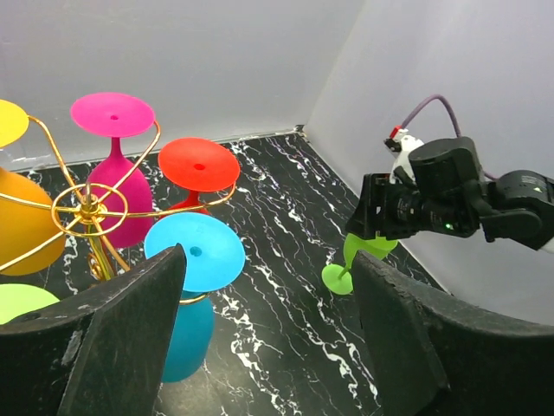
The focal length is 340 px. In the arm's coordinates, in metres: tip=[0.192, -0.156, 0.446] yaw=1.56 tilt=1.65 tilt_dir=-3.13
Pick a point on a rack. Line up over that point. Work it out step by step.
Rack: pixel (87, 209)
Where the gripper would land: below the image
Offset right in the image ≈ -0.113 m
Offset up in the image ≈ 0.097 m
Image right, in the arm's axes = (cos(yaw), sin(yaw)) = (cos(1.56), sin(1.56)) = (0.011, 1.000)
Image up, in the arm's axes = (-sin(yaw), cos(yaw)) = (-1.000, 0.011)
Move = offset right · image right + offset up · image up = -0.113 · (0.011, 1.000) + 0.097 · (-1.000, 0.011) = (-0.098, -0.112) m
Target = tip + move = (0.192, -0.156) + (-0.098, -0.112) = (0.094, -0.268) m
Distance to move = √((-0.098)² + (-0.112)²) = 0.149 m
Lined up already (within 0.02 m)? 0.149 ≥ 0.02, so no
